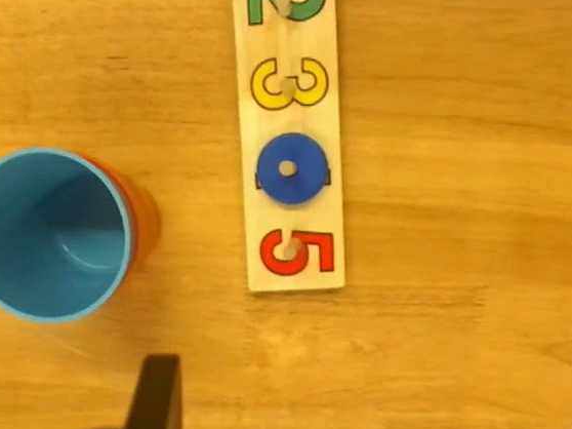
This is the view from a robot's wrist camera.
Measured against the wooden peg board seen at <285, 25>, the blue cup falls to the left in the image.
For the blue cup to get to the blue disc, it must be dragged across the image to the right.
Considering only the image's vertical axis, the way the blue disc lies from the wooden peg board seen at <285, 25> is down.
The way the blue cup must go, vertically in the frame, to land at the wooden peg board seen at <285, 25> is up.
